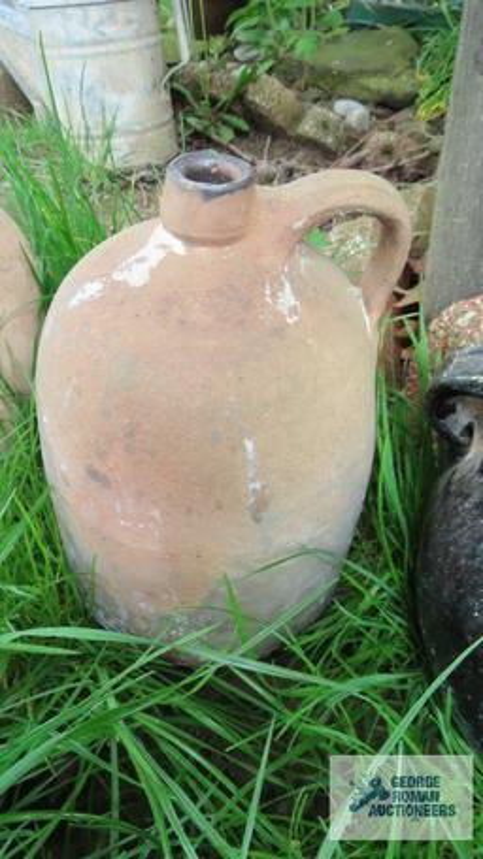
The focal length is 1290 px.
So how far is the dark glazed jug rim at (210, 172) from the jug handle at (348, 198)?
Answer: 9.4 cm
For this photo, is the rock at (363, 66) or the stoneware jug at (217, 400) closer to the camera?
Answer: The stoneware jug
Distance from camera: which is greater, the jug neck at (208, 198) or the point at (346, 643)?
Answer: The point at (346, 643)
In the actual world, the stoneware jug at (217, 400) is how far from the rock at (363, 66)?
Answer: 125.1 cm
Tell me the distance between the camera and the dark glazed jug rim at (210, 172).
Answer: 86.1 cm
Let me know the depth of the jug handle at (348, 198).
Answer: 86.9 cm
